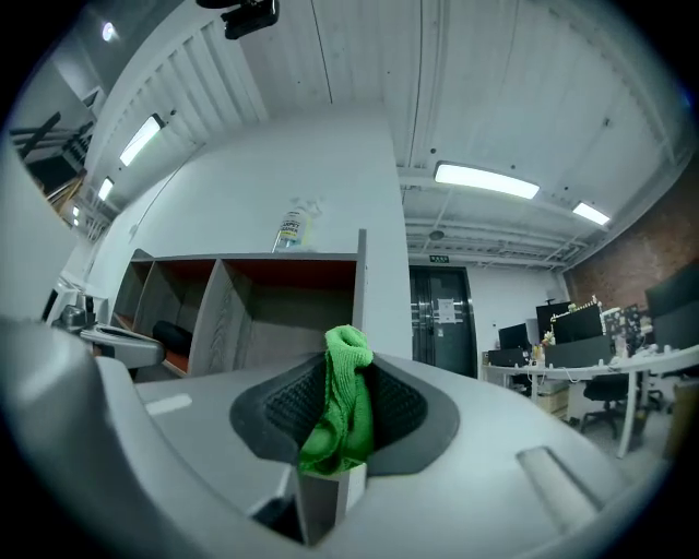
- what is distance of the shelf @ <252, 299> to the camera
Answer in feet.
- about 1.1 ft
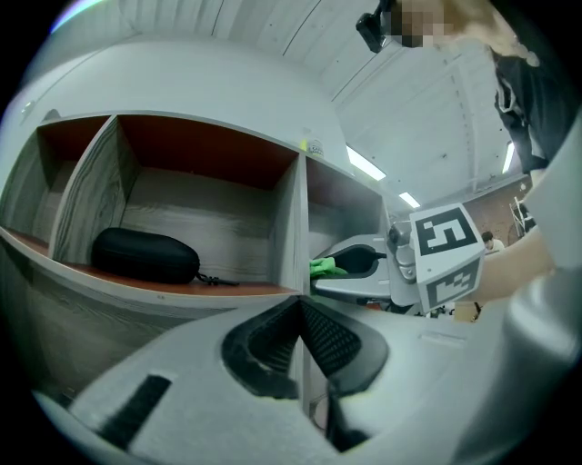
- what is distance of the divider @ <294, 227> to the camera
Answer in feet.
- about 0.6 ft
